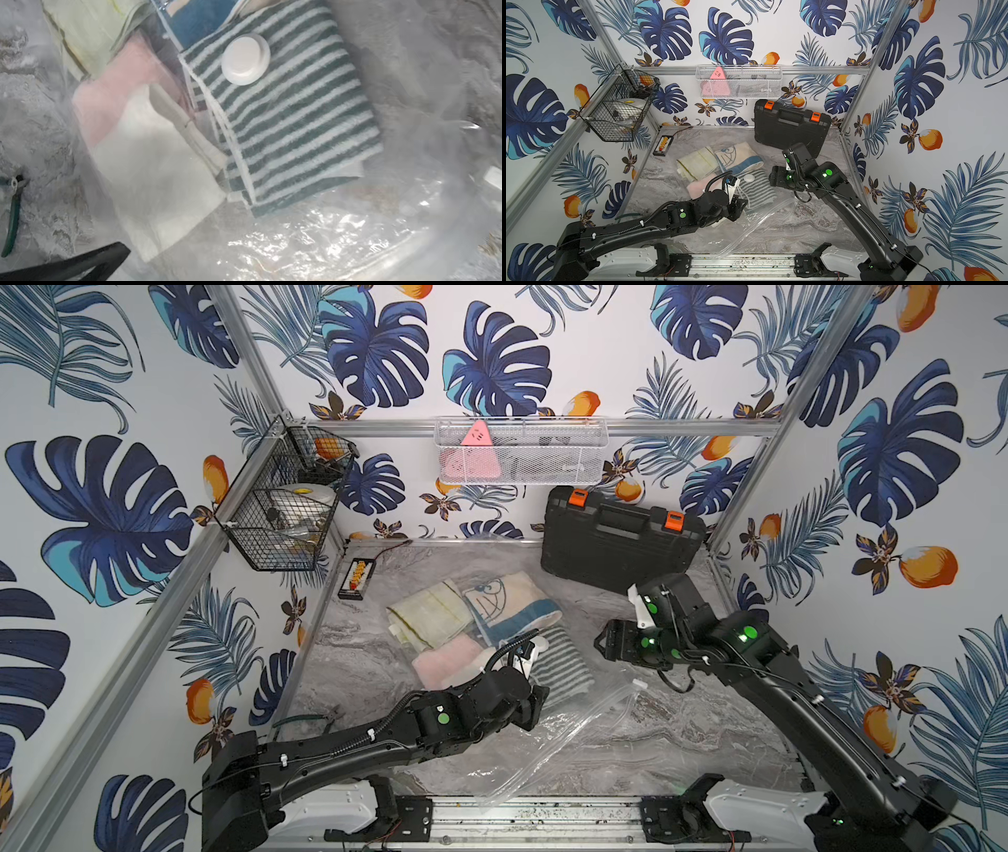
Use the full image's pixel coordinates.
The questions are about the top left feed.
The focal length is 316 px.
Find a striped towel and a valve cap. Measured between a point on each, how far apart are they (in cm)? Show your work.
Striped towel: at (296, 118), depth ≈ 33.9 cm
Valve cap: at (246, 59), depth ≈ 34.2 cm
Gap in the image plane ≈ 8.1 cm
Depth gap = 34.2 - 33.9 = 0.3 cm
Straight-line distance = √(gap in the image plane² + depth gap²) = √(8.1² + 0.3²) = 8.1 cm
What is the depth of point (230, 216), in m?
0.388
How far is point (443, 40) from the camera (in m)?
0.314
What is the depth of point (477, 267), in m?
0.295
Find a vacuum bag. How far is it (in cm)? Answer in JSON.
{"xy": [331, 260], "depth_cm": 34.4}
